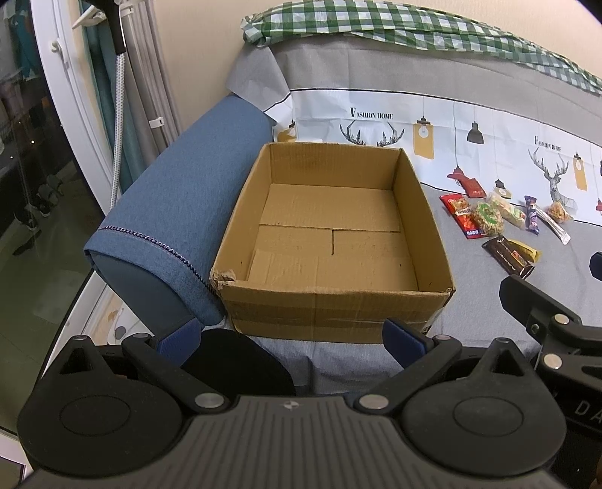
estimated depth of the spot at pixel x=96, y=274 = 947 mm
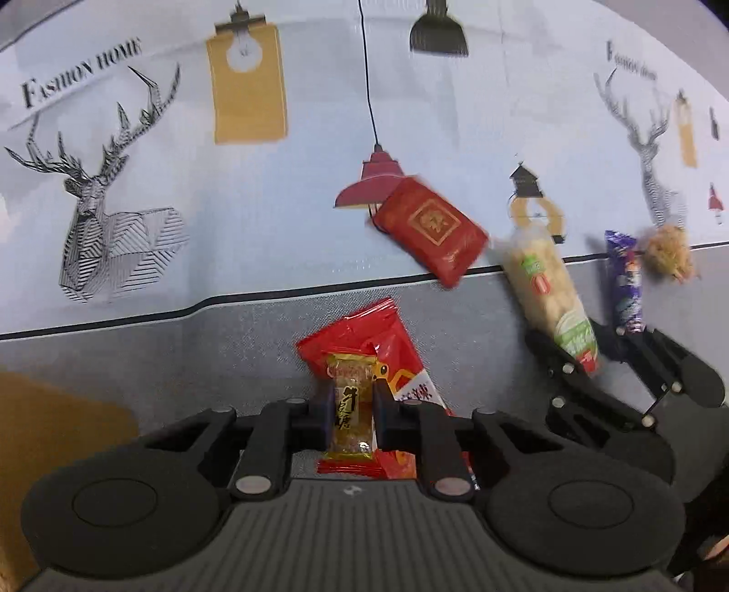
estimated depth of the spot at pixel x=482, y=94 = 242 mm
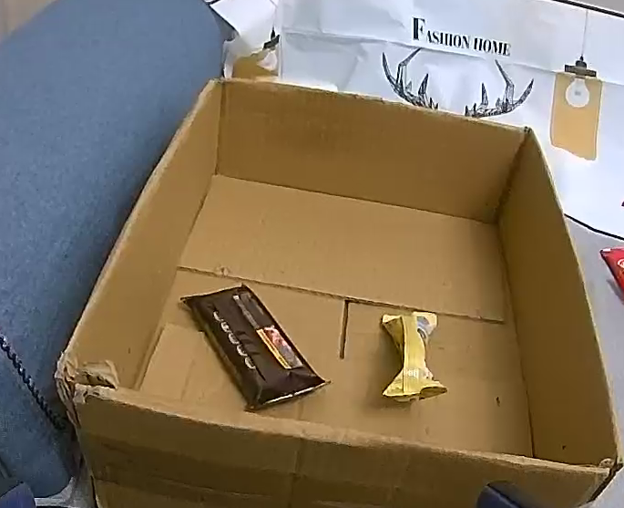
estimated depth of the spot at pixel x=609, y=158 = 750 mm
